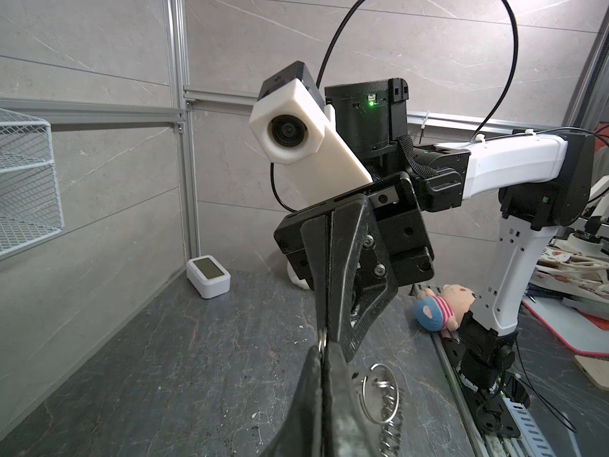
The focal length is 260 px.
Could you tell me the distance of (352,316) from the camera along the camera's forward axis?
13.9 centimetres

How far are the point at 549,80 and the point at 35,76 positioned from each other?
3.340 ft

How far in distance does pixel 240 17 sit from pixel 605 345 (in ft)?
3.961

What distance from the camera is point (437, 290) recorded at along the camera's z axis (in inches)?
31.19

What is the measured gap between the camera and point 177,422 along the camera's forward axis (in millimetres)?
440

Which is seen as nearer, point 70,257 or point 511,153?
point 511,153

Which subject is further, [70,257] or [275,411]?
[70,257]

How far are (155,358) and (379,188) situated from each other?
566 millimetres

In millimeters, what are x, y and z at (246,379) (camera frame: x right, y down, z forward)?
(-107, 265, 506)

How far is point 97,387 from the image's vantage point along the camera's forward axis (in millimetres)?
485

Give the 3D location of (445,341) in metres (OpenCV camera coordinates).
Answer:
(0.340, 0.252, 0.599)

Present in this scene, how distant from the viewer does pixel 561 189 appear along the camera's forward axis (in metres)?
0.316

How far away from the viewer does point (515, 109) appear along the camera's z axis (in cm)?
59.4

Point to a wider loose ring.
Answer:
(381, 389)

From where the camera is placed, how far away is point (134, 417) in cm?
44.4

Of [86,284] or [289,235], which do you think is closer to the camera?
[289,235]

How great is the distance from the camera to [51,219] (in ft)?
1.158

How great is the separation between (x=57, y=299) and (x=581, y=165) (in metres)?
0.834
